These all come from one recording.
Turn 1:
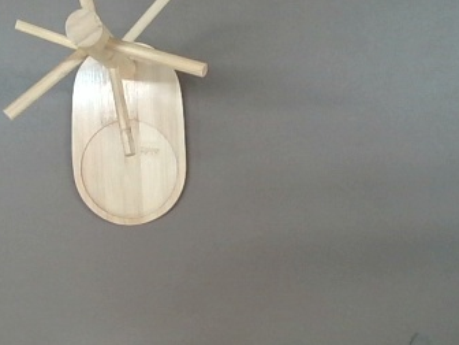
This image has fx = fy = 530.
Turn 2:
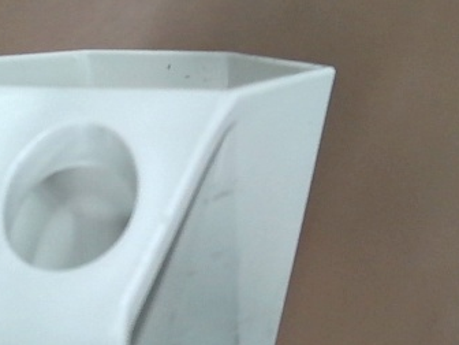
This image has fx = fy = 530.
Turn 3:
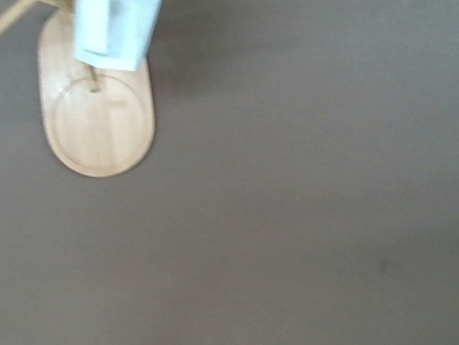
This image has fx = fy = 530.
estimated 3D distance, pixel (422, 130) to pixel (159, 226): 37 centimeters.
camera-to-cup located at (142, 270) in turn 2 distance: 9 centimeters.
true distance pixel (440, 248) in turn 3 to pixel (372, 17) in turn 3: 32 centimeters.
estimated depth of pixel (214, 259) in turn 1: 67 centimeters.
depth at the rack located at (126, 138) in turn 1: 46 centimeters.
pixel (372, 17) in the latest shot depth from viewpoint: 70 centimeters.
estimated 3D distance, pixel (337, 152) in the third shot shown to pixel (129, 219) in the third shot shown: 29 centimeters.
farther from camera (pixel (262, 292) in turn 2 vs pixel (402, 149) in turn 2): Pixel (402, 149) in turn 2.
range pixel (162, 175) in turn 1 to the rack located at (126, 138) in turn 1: 18 centimeters.
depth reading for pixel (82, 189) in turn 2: 11 centimeters.
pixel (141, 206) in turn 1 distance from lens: 64 centimeters.
